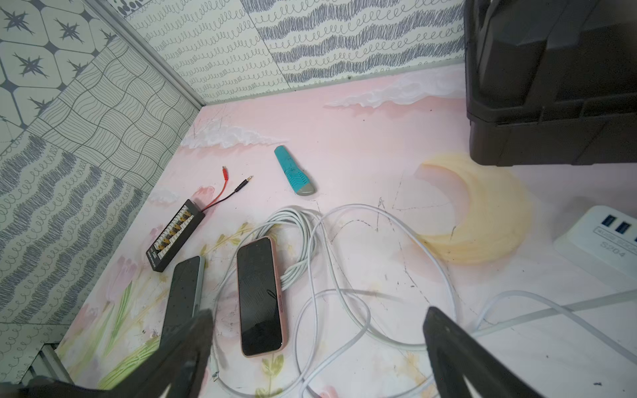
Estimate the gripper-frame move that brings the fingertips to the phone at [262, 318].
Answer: 7.7 centimetres to the left, 19.9 centimetres down and 14.5 centimetres forward.
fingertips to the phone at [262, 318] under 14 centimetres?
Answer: No.
